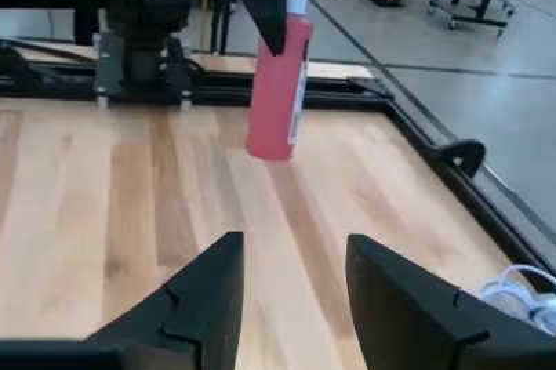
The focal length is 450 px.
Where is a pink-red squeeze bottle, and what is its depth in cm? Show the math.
Pixel: (279, 75)
Opposite edges: (255, 70), (305, 77)
Size in pixels = √((305 − 255)² + (77 − 70)²) = 50 px
Actual size ≈ 5.0 cm
Distance = focal length × actual size ÷ size in pixels = 450 × 5.0 ÷ 50 = 45.0 cm
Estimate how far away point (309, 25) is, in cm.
41.5
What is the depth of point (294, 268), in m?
0.408
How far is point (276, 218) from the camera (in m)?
0.460
